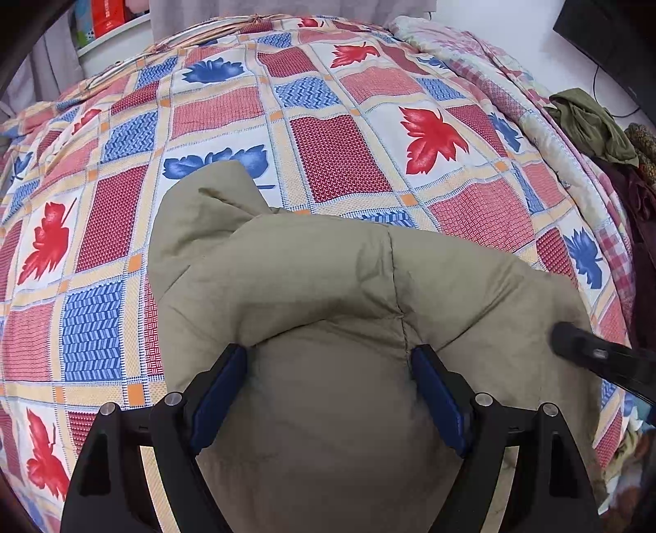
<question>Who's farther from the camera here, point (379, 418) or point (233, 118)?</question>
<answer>point (233, 118)</answer>
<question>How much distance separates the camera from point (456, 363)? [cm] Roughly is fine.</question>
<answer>10 cm</answer>
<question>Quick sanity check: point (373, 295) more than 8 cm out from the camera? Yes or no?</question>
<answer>yes</answer>
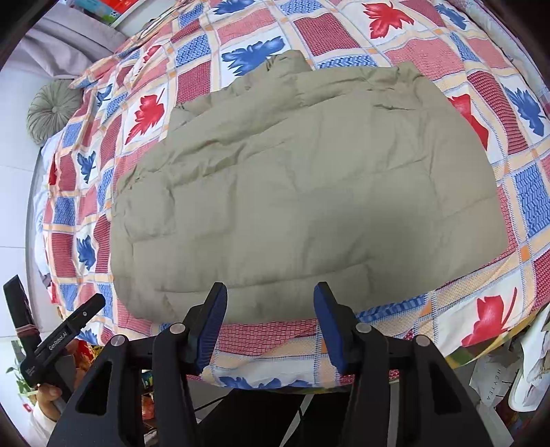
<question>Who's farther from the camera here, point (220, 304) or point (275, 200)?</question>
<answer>point (275, 200)</answer>
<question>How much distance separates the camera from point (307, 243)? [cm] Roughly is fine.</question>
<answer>17 cm</answer>
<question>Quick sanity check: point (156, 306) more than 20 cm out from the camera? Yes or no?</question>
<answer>yes</answer>
